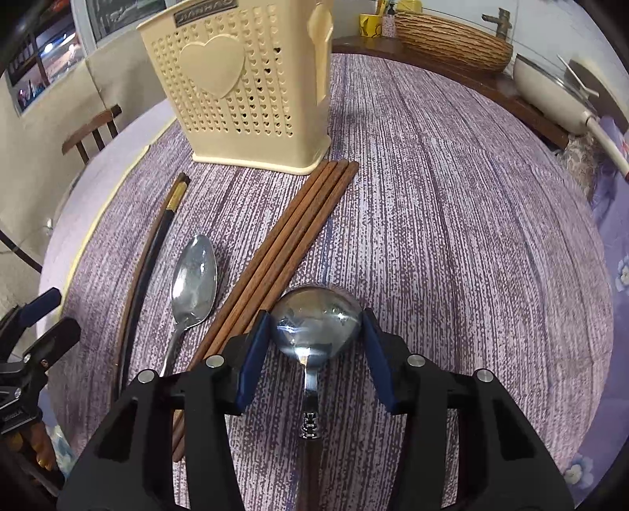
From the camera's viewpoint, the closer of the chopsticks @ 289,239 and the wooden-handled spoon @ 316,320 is the wooden-handled spoon.
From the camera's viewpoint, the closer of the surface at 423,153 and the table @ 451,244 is the table @ 451,244.
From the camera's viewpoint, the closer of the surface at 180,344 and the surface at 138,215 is the surface at 180,344.
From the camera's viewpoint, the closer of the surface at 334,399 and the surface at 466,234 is the surface at 334,399.
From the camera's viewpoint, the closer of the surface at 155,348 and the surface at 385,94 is the surface at 155,348.
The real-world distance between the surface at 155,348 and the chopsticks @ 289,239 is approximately eleven centimetres.
